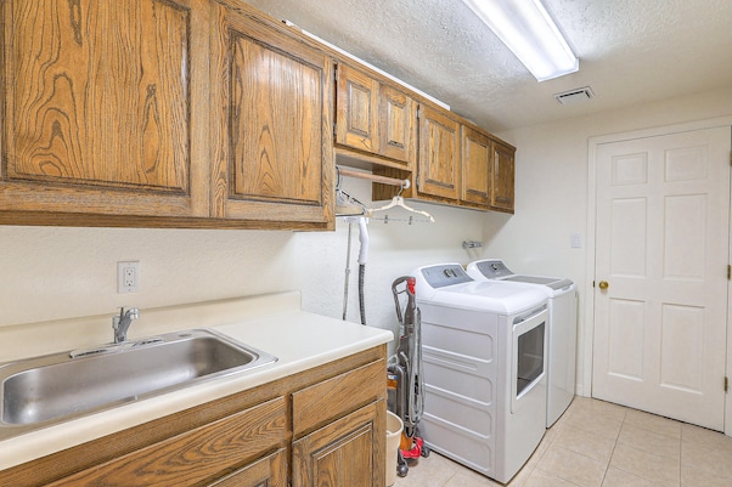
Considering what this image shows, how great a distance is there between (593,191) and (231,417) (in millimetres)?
3057

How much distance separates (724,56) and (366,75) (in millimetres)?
2000

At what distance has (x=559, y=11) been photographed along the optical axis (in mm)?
1542

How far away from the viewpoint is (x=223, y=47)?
1.18m

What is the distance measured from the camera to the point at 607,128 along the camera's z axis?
2.79m

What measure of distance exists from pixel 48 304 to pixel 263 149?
879 mm

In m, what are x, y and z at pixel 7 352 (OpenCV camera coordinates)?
(-1.08, 0.33, 1.08)

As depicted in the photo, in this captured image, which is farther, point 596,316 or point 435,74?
point 596,316

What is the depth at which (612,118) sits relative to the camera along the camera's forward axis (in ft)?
9.07

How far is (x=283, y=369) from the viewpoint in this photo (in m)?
1.06

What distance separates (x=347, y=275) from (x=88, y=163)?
4.18ft

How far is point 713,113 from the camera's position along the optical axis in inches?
93.9

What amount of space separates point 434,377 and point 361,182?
1.30 metres

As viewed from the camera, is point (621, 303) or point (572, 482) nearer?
point (572, 482)

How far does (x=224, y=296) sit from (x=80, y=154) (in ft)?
2.70

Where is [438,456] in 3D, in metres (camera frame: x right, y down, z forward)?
(0.45, 1.31, 2.16)

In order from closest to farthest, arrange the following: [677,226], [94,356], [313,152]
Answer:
[94,356]
[313,152]
[677,226]

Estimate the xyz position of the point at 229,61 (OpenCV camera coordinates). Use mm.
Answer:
(-463, -618, 1199)

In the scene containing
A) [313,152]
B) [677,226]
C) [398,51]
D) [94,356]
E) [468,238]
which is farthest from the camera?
[468,238]

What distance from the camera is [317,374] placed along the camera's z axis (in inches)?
46.4

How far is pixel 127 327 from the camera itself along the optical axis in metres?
1.21

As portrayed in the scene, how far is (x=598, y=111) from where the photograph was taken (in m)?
2.77
